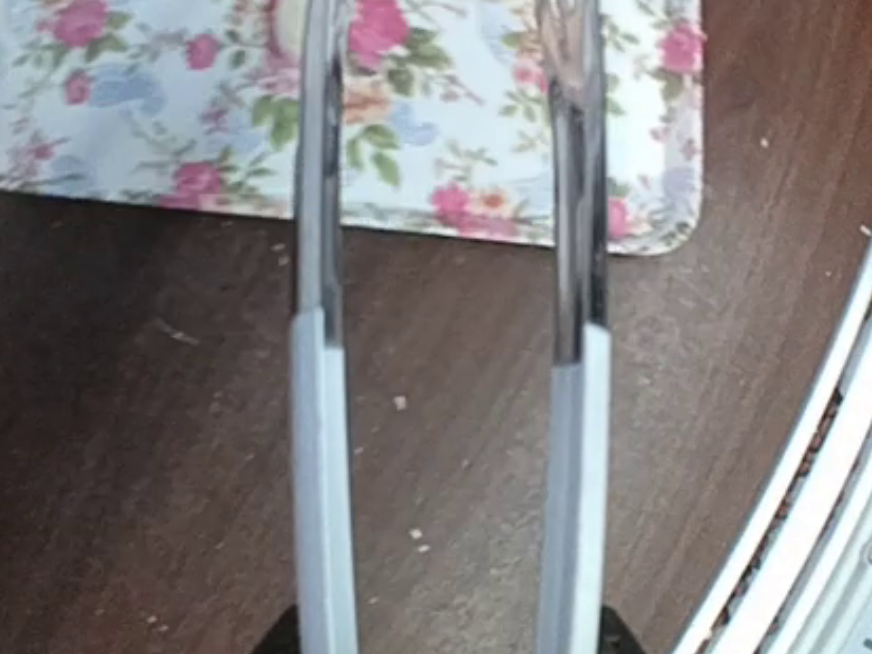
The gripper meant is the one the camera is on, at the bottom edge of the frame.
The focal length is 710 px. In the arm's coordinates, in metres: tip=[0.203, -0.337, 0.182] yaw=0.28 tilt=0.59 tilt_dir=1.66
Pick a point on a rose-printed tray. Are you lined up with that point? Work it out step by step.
Rose-printed tray: at (134, 83)
Spot straight below the gripper: (391, 482)
Offset right in the picture ≈ -0.105 m
Offset up in the picture ≈ 0.150 m
Picture right, in the arm's axes = (cos(yaw), sin(yaw)) = (cos(0.28), sin(0.28)) = (0.961, 0.276)
Picture up, in the arm's axes = (-sin(yaw), cos(yaw)) = (-0.276, 0.961)
Move = offset right * picture right + offset up * picture up = -0.105 * (0.961, 0.276) + 0.150 * (-0.276, 0.961) = (-0.142, 0.115) m
New position = tip + move = (0.203, -0.337) + (-0.142, 0.115) = (0.061, -0.222) m
Distance to move = sqrt((-0.142)^2 + 0.115^2) = 0.183 m
Lined up (within 0.02 m)? 0.183 >= 0.02, so no
